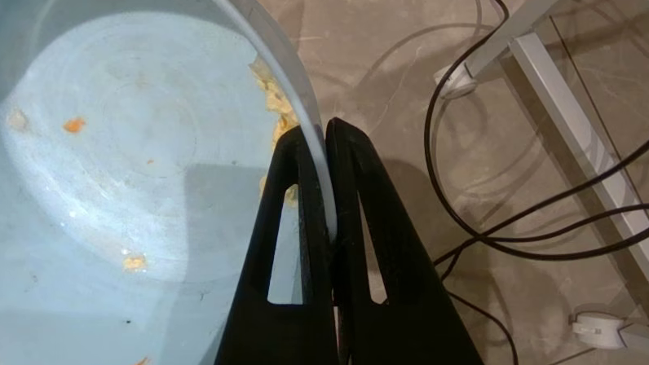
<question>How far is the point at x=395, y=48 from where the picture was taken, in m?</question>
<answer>0.681 metres.</answer>
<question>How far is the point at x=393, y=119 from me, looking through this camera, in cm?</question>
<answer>66.8 centimetres.</answer>
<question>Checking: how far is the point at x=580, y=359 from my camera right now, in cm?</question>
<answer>65.9 centimetres.</answer>
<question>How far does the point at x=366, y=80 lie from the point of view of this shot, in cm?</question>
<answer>67.3 centimetres.</answer>
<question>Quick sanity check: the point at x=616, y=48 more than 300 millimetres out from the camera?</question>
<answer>Yes.</answer>
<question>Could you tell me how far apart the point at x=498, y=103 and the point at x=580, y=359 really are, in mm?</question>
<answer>324 millimetres.</answer>
